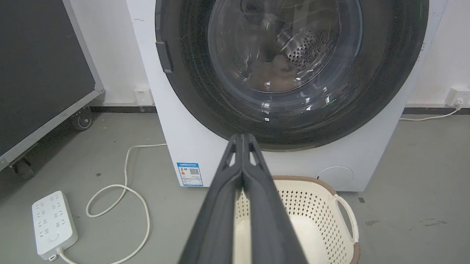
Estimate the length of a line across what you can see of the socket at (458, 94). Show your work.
Physical span ~ 10.7 cm
Edge pixels: (453, 106), (463, 86)
Apparent span = sqrt((463 - 453)**2 + (106 - 86)**2) = 22 px
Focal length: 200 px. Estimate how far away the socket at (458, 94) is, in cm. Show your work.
Distance = focal length * physical span / apparent span = 200 * 10.7 / 22 = 97.3 cm
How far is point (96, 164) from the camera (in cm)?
84.4
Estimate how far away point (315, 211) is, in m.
0.564
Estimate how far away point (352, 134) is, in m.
0.516
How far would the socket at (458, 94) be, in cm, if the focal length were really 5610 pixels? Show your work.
Distance = focal length * physical span / apparent span = 5610 * 10.7 / 22 = 2728.5 cm
